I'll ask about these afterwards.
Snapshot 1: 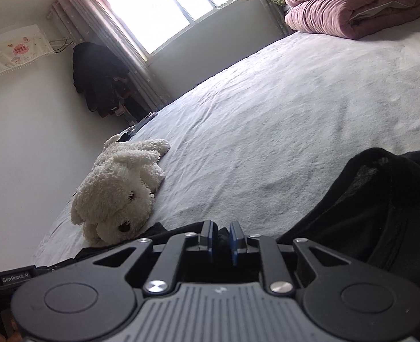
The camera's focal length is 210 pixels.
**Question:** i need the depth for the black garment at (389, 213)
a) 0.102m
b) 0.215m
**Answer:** a)

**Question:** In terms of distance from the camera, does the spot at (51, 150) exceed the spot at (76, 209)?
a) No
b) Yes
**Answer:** b)

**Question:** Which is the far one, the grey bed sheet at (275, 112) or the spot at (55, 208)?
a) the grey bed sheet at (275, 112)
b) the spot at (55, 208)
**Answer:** b)

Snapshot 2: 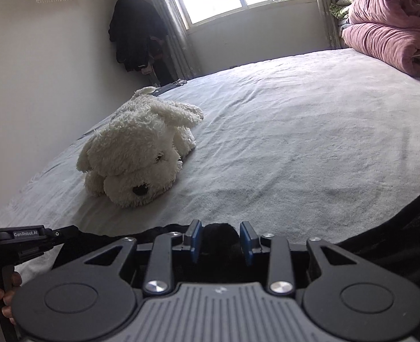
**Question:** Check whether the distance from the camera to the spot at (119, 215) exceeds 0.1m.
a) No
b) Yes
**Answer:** b)

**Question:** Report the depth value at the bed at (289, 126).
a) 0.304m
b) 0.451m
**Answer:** a)

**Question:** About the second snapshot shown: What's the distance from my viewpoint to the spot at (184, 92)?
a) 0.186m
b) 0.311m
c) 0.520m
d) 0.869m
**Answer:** d)

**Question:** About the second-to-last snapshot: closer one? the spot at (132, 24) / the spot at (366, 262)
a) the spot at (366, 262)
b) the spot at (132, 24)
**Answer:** a)

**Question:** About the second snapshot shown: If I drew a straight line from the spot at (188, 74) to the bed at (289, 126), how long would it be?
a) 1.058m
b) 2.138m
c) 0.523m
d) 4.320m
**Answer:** b)

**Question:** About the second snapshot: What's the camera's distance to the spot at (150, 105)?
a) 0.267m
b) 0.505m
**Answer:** a)

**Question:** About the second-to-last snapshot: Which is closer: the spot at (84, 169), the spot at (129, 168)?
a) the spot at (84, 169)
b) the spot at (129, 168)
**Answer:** b)

